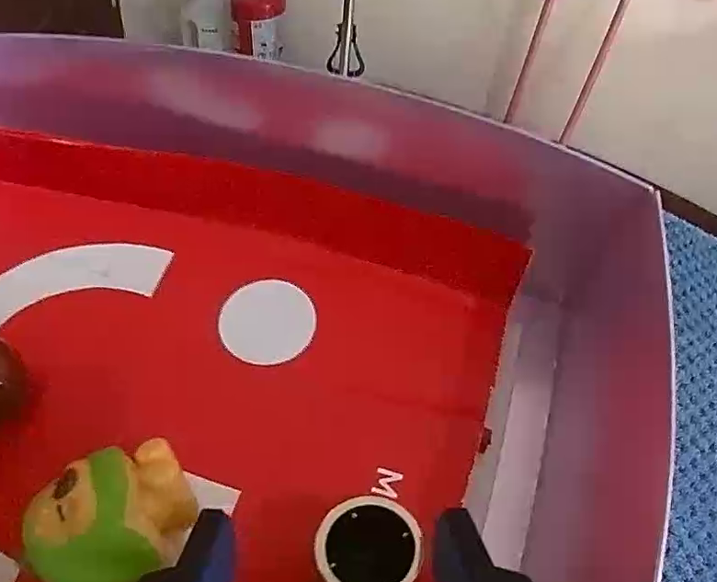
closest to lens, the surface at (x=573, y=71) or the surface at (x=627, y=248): the surface at (x=627, y=248)
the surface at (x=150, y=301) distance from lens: 19 cm
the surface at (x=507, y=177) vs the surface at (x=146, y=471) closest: the surface at (x=146, y=471)
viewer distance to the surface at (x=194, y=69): 17 cm
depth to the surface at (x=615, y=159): 131 cm
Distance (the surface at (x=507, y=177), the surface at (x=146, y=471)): 13 cm
